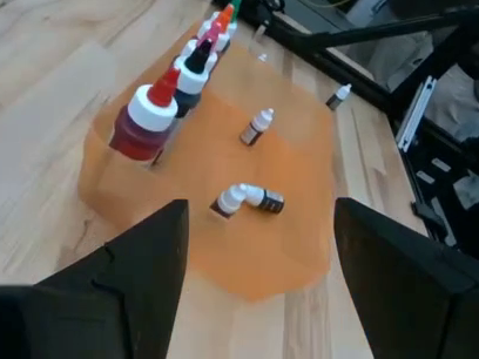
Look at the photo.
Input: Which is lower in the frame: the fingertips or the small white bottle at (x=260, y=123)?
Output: The fingertips are lower in the frame.
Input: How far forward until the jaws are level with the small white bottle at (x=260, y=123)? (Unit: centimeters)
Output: Around 30.1 cm to go.
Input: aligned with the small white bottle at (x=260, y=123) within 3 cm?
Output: No
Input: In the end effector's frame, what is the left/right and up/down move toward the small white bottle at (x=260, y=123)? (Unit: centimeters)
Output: The gripper should go 2.1 cm right and 5.7 cm down.
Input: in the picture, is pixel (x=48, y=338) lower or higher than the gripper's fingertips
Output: Pixel (x=48, y=338) is lower in the picture.
